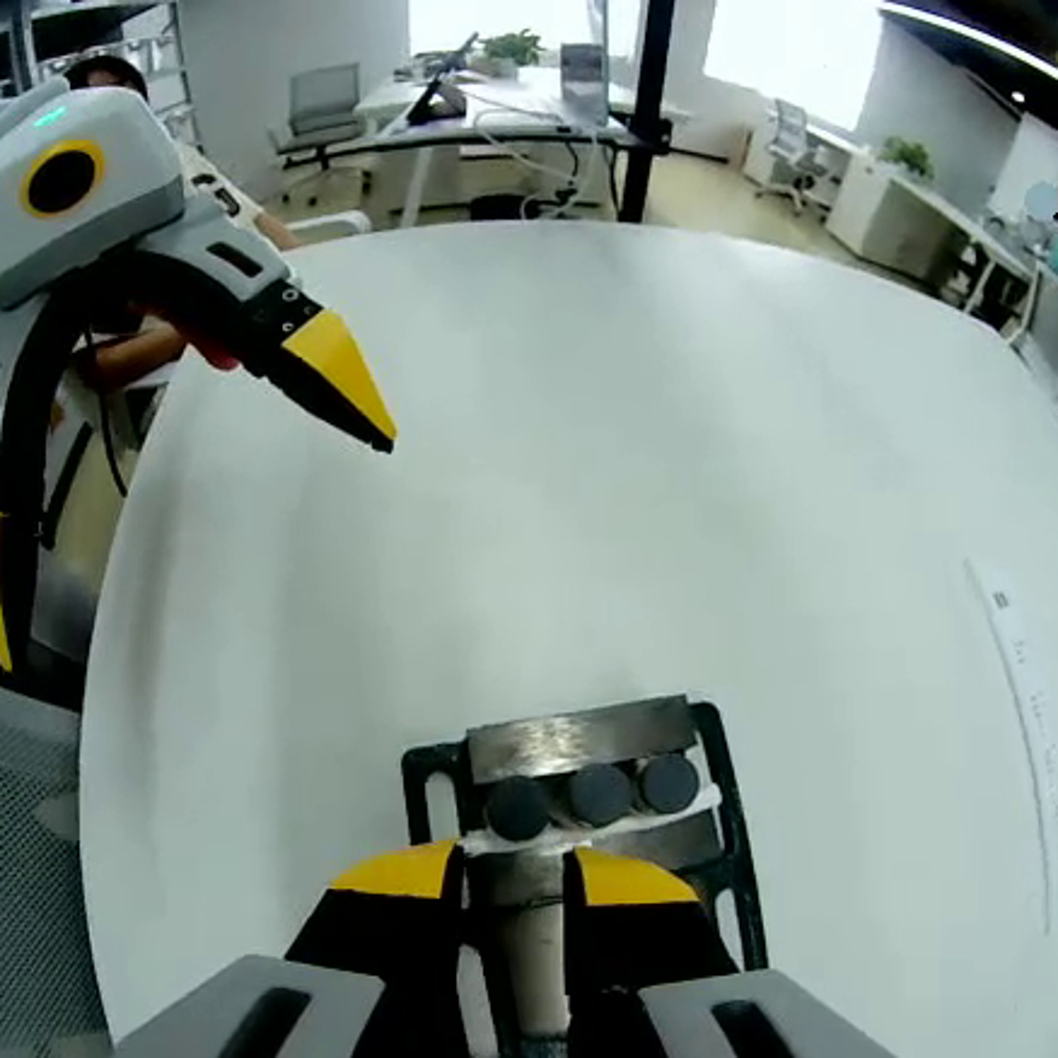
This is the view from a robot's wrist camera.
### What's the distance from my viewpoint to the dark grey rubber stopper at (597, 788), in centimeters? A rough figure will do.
14 cm.

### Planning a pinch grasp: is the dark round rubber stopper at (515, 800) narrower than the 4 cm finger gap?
Yes.

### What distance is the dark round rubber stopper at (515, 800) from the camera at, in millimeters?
142 mm.

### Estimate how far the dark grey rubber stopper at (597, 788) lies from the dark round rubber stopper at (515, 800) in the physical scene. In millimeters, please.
24 mm.

